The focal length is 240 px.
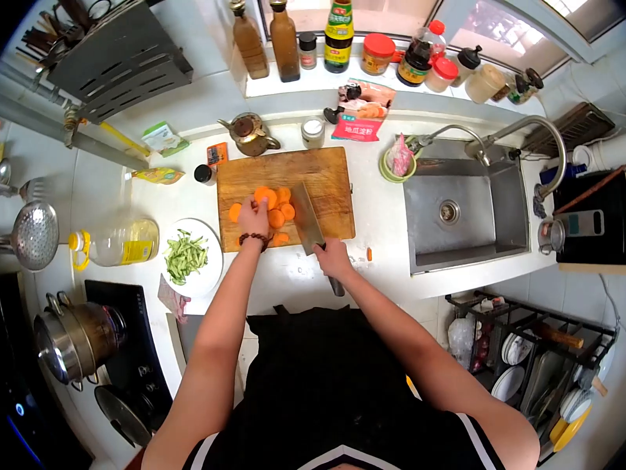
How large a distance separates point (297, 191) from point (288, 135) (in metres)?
0.21

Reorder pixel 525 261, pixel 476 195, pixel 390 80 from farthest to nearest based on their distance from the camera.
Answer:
1. pixel 476 195
2. pixel 525 261
3. pixel 390 80

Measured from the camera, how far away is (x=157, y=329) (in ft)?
2.29

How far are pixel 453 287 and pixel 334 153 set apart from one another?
59.2cm

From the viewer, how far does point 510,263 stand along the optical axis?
659 mm

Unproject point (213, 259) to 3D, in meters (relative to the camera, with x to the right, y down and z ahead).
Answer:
(-0.303, 0.074, 0.683)

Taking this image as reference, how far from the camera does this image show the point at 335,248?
558 millimetres

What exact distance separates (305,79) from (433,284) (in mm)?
725

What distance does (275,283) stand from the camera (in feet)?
2.25

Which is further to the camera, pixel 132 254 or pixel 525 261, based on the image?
pixel 525 261

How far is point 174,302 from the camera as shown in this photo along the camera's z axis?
2.243 ft

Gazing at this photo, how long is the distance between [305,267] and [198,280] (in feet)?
1.13

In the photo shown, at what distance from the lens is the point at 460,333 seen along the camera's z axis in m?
1.15

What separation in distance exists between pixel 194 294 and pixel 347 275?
1.669ft

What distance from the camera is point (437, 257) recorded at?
0.98 meters

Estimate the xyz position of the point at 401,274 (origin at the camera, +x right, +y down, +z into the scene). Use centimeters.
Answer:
(26.3, 12.0, 68.3)

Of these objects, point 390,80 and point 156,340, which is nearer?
point 390,80

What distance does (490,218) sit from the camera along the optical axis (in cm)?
87.6

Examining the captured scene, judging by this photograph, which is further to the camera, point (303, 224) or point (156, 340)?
point (156, 340)

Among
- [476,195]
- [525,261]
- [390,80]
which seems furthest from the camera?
[476,195]

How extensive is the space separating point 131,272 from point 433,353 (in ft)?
3.14

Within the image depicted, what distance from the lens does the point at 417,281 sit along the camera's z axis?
2.266 ft

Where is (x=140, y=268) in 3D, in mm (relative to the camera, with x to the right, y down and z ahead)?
(-621, 124, 694)
